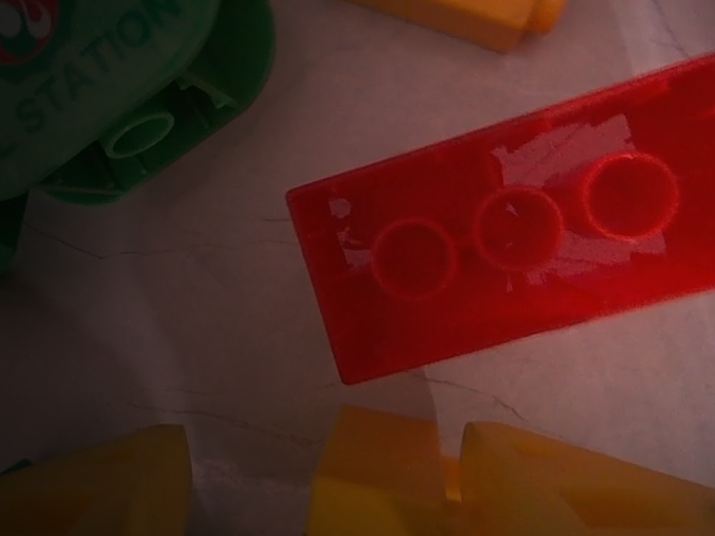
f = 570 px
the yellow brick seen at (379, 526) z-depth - 8.0 centimetres
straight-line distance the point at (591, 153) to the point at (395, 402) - 5.7 centimetres
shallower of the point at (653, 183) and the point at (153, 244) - the point at (653, 183)
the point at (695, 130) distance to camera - 8.0 centimetres
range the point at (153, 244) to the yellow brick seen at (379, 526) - 6.9 centimetres
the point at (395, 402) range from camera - 11.1 centimetres
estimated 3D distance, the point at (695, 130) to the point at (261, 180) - 7.2 centimetres
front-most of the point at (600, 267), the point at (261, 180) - the point at (600, 267)
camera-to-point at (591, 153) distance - 8.5 centimetres
